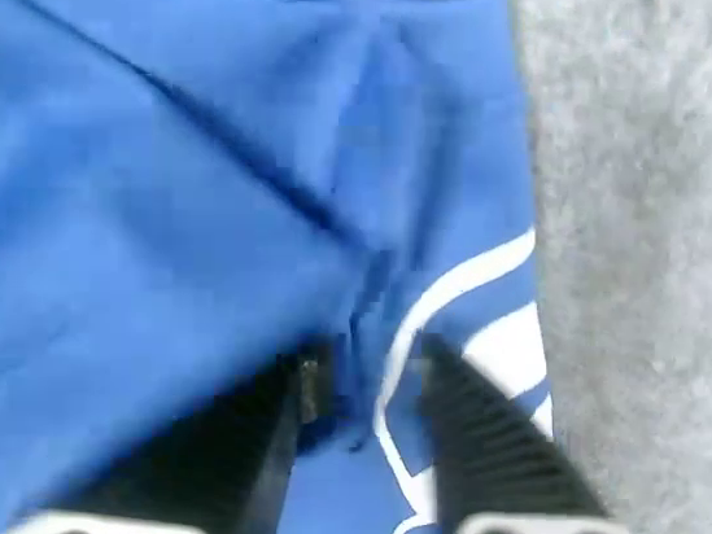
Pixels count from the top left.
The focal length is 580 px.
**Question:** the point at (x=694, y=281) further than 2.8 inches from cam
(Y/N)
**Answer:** Y

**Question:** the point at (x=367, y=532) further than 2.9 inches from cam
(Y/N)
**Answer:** Y

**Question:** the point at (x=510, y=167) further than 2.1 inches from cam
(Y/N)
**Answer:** Y

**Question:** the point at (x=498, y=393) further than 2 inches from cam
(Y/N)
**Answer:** Y

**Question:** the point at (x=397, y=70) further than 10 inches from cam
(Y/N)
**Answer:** N

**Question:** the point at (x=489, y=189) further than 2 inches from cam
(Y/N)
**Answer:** Y

